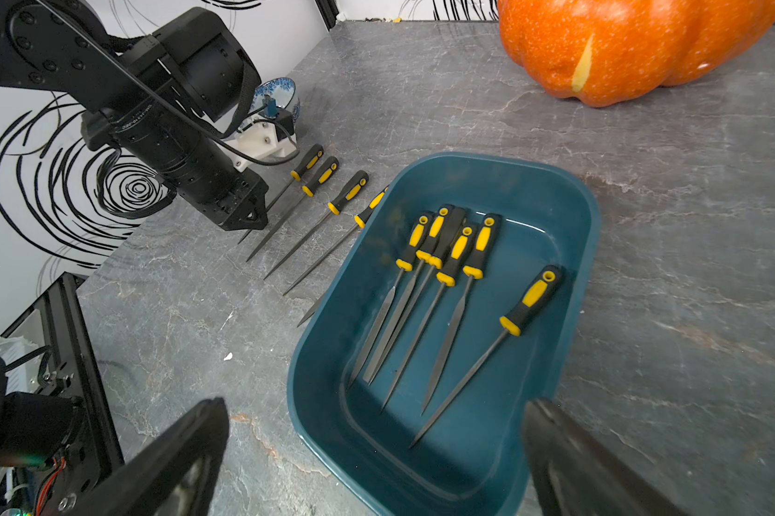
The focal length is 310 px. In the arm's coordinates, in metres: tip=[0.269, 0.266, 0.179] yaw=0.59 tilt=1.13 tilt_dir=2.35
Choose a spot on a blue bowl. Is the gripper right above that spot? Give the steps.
Blue bowl: pixel (462, 472)
Spot straight below the gripper: (463, 453)
Offset right in the image: about -0.002 m
Offset up in the image: about -0.011 m
Image right, in the arm's axes = (cos(yaw), sin(yaw)) = (cos(0.59), sin(0.59)) = (0.831, 0.556)
Image up, in the arm's axes = (-sin(yaw), cos(yaw)) = (-0.556, 0.831)
Move = offset right * image right + offset up * image up = -0.002 * (0.831, 0.556) + (-0.011) * (-0.556, 0.831) = (0.004, -0.010) m
New position = tip + move = (0.269, 0.266) + (0.004, -0.010) = (0.273, 0.256) m
Length of the move = sqrt(0.004^2 + (-0.010)^2) = 0.011 m
Lined up (within 0.02 m)? 0.011 < 0.02, so yes
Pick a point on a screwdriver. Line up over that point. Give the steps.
Screwdriver: pixel (546, 282)
Spot straight below the gripper: (463, 453)
Offset right in the image: about 0.082 m
Offset up in the image: about 0.101 m
Image right, in the arm's axes = (cos(yaw), sin(yaw)) = (cos(0.59), sin(0.59)) = (0.831, 0.556)
Image up, in the arm's axes = (-sin(yaw), cos(yaw)) = (-0.556, 0.831)
Move = offset right * image right + offset up * image up = 0.082 * (0.831, 0.556) + 0.101 * (-0.556, 0.831) = (0.012, 0.130) m
New position = tip + move = (0.269, 0.266) + (0.012, 0.130) = (0.281, 0.396) m
Length of the move = sqrt(0.012^2 + 0.130^2) = 0.131 m
Lined up already (within 0.02 m)? 0.131 >= 0.02, so no
